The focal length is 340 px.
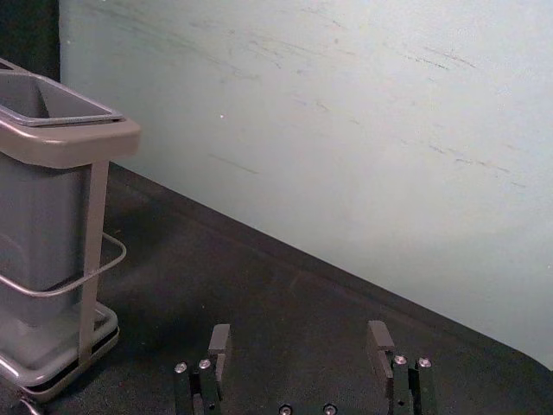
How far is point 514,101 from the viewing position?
1.796 feet

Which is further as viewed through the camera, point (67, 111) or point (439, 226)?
point (439, 226)

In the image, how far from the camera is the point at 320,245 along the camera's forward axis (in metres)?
0.753

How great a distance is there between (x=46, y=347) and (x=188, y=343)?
0.093 metres

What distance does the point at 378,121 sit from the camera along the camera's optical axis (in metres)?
0.624

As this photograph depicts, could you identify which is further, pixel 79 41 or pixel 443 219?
pixel 79 41

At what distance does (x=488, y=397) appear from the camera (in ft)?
1.012

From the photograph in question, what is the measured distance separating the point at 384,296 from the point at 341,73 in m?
0.411

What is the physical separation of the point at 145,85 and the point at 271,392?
70.3cm

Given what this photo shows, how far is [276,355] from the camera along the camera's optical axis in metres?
0.276

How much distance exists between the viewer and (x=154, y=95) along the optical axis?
2.453 feet

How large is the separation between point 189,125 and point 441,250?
58.7 cm

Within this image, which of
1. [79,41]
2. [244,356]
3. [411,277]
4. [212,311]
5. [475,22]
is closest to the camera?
[244,356]

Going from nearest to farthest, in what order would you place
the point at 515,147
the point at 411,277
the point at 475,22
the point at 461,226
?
1. the point at 475,22
2. the point at 515,147
3. the point at 461,226
4. the point at 411,277

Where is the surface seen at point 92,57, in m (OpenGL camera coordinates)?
(-0.417, 0.342, -0.764)

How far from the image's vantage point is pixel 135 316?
0.871 feet

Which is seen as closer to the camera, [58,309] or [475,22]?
[58,309]

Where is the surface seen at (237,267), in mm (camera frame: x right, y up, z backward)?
(-40, -62, -357)

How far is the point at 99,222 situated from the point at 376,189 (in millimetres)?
574

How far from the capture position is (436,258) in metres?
0.677

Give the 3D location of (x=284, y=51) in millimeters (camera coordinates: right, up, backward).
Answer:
(17, 293, -633)

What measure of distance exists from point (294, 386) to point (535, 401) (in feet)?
0.811

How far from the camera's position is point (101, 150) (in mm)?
148
